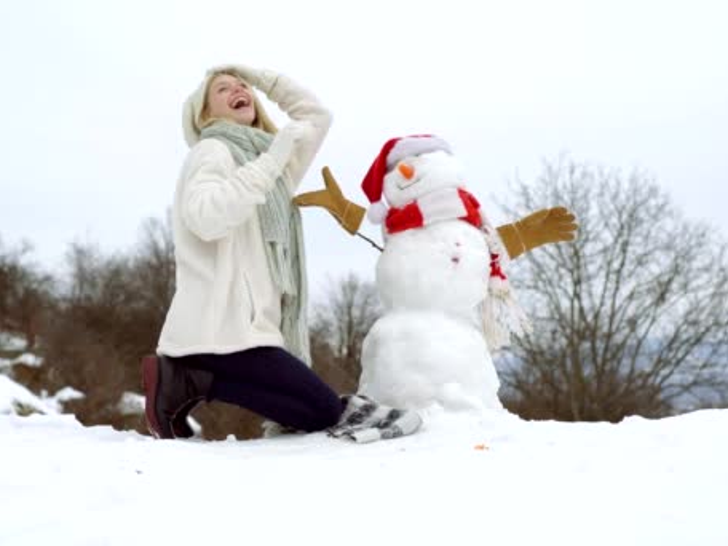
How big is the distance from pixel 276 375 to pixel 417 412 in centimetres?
57

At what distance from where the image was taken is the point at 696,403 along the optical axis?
1176 centimetres

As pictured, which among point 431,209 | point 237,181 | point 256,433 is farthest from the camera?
point 256,433

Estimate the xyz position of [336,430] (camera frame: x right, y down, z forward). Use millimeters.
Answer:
(-103, 576, 2235)

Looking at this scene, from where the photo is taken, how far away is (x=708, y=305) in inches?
467

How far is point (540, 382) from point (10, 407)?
31.0ft

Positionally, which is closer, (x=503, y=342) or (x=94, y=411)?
(x=503, y=342)

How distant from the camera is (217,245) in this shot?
230 centimetres

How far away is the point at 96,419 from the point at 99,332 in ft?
33.9

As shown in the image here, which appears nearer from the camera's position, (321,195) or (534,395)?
(321,195)

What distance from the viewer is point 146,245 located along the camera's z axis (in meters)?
24.0

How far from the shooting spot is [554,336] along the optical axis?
1212 cm

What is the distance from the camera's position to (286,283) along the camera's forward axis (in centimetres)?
240

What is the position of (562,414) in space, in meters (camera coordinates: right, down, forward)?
(3.89, 2.77, 12.03)

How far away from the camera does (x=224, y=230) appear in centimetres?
219

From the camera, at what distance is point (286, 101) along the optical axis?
265cm

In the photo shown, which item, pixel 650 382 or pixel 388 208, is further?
pixel 650 382

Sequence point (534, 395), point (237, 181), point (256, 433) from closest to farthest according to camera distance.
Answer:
1. point (237, 181)
2. point (256, 433)
3. point (534, 395)

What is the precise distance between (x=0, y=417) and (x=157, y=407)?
0.91 metres

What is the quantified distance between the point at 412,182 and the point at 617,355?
10.5 m

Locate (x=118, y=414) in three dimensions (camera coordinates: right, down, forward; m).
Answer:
(-5.16, 2.97, 12.76)

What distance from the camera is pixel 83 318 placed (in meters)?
22.2

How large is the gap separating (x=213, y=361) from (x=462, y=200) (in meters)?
1.32
